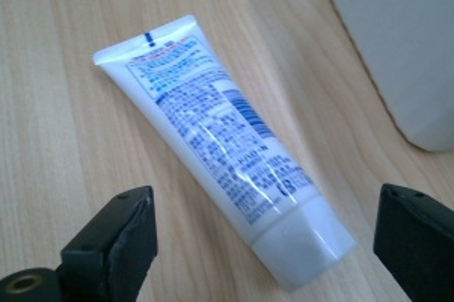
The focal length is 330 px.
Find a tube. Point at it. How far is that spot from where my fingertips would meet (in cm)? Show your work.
Where the fingertips would meet: at (263, 200), depth ≈ 11.2 cm
Tube: at (220, 142), depth ≈ 14.1 cm
Ahead = object depth − fingertip depth = 14.1 − 11.2 = 2.9 cm
Right of the fingertips ≈ -1.6 cm
Down from the fingertips ≈ -2.3 cm
Total distance = √(ahead² + right² + down²) = √(2.9² + (-1.6)² + (-2.3)²) = 4.0 cm
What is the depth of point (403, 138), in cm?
19.0
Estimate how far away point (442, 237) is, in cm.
7.1
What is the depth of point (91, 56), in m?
0.184
